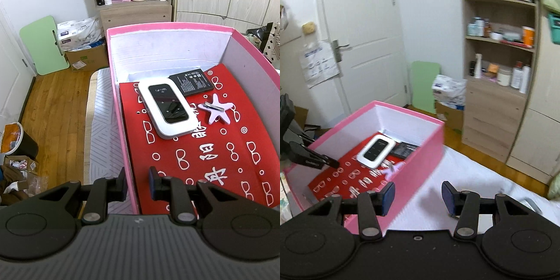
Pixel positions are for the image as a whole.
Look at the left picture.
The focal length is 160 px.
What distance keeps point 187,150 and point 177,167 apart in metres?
0.03

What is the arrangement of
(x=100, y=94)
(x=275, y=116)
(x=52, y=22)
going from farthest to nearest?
(x=52, y=22), (x=100, y=94), (x=275, y=116)

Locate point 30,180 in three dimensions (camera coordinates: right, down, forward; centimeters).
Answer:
(-70.3, 27.0, 83.2)

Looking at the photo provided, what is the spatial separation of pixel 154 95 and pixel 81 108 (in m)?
1.06

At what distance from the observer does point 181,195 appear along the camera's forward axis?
0.252ft

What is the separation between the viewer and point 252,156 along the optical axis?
0.606 ft

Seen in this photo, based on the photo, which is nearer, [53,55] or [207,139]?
[207,139]

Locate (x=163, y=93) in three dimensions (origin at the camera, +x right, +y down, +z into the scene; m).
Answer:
(0.034, -0.068, 0.223)

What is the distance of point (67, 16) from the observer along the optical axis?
0.95 m

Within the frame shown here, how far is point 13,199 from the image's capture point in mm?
656

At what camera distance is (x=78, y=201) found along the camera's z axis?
0.08m

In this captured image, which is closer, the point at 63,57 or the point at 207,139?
the point at 207,139

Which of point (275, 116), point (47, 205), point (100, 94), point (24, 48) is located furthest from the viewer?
point (24, 48)

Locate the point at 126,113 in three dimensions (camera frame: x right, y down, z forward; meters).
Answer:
(-0.018, -0.036, 0.215)

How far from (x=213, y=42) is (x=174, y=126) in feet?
0.55

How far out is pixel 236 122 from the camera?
209 millimetres

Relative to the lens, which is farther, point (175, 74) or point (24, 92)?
point (24, 92)

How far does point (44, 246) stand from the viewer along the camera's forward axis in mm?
41

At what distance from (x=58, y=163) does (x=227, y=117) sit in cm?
104.6

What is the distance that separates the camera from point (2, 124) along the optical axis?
2.924ft

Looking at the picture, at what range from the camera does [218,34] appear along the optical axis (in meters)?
0.20

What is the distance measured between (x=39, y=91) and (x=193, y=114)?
1.56 meters

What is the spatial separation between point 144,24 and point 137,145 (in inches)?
6.46
